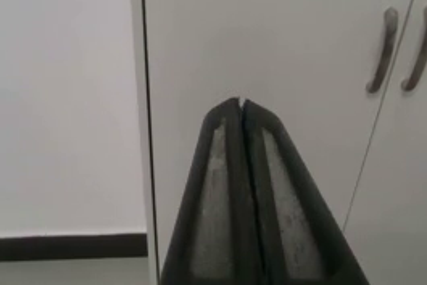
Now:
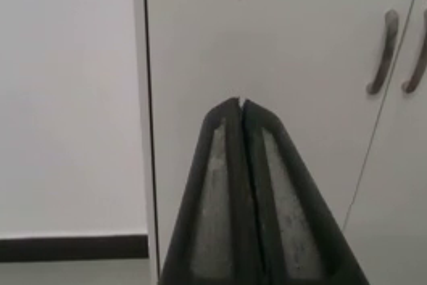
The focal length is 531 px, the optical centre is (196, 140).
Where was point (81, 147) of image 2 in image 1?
[80, 146]
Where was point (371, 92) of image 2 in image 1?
[370, 91]
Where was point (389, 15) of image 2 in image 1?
[388, 13]
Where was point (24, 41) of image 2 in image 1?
[22, 39]
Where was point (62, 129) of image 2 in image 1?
[60, 128]
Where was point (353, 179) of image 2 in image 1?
[353, 178]
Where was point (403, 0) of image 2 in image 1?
out of view
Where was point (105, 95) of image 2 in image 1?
[104, 94]
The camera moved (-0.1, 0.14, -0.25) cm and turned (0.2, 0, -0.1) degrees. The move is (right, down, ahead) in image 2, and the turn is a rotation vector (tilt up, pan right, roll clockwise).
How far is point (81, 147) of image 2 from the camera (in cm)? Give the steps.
Match in image 1: (80, 146)
Lens distortion: small
With the camera's turn undone = (80, 146) rotated by (-0.2, 0, 0.1) degrees = (80, 148)
Parallax in x = 80 - 81 = -1 px, too small to triangulate
Depth ~ 95.2 cm
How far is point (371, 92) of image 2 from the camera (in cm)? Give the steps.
Match in image 1: (370, 91)
Lens distortion: small
With the camera's turn undone = (370, 91) rotated by (-0.2, 0, 0.1) degrees = (370, 93)
Parallax in x = 370 - 371 = -1 px, too small to triangulate
Depth ~ 55.5 cm
